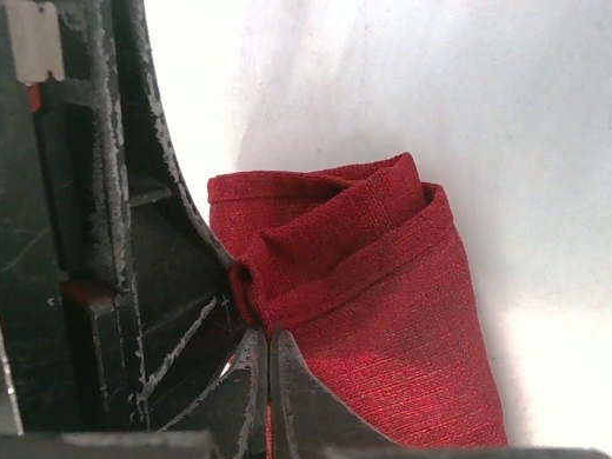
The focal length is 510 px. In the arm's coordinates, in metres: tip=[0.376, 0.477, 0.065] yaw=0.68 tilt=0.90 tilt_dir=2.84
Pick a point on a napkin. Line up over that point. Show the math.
Napkin: at (372, 306)
Going straight down, the gripper lands at: (269, 340)
Gap right in the picture ≈ 0.025 m
Gap up in the picture ≈ 0.010 m
Picture right, in the arm's axes = (cos(yaw), sin(yaw)) = (cos(0.68), sin(0.68)) = (0.778, 0.629)
Picture up, in the arm's axes = (-sin(yaw), cos(yaw)) = (-0.629, 0.778)
Move = gap right * picture right + gap up * picture up = 0.025 * (0.778, 0.629) + 0.010 * (-0.629, 0.778) = (0.013, 0.024) m
Goal = tip + move = (0.376, 0.477) + (0.013, 0.024) = (0.389, 0.501) m
Distance to move = sqrt(0.013^2 + 0.024^2) = 0.027 m
Lined up before moving (within 0.02 m)? 0.027 >= 0.02, so no
